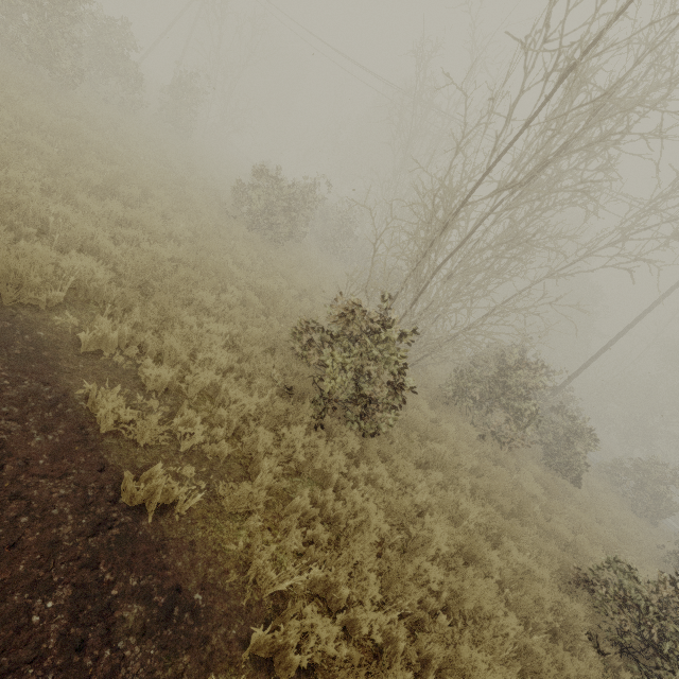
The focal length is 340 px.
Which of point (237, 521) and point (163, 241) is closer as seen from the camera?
point (237, 521)

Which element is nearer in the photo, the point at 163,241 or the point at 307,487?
the point at 307,487

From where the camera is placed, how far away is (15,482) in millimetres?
3023

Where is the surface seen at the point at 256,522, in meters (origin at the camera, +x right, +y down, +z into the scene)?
(-0.99, 2.17, 4.03)

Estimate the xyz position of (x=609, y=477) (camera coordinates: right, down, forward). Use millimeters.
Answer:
(15745, 8073, 19797)

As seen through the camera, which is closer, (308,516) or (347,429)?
(308,516)

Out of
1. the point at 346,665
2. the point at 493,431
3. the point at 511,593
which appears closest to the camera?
the point at 346,665

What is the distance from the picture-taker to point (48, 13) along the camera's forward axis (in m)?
11.2

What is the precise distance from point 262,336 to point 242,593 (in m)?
4.44

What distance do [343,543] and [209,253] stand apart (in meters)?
8.81

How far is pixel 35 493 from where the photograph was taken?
305 centimetres

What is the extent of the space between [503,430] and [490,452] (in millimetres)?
3665

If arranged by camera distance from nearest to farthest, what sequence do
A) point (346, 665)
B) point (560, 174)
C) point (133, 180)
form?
1. point (346, 665)
2. point (560, 174)
3. point (133, 180)

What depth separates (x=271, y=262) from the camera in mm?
12016

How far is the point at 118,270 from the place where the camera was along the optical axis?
591cm

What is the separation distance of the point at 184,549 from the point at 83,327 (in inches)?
135

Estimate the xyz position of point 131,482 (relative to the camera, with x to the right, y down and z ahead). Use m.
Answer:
(-2.06, 1.41, 3.36)

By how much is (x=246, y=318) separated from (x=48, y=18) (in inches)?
488

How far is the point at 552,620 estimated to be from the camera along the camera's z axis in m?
5.62

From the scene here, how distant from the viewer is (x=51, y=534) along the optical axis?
2.90 meters

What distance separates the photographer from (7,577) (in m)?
2.54

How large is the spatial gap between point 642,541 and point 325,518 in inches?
650
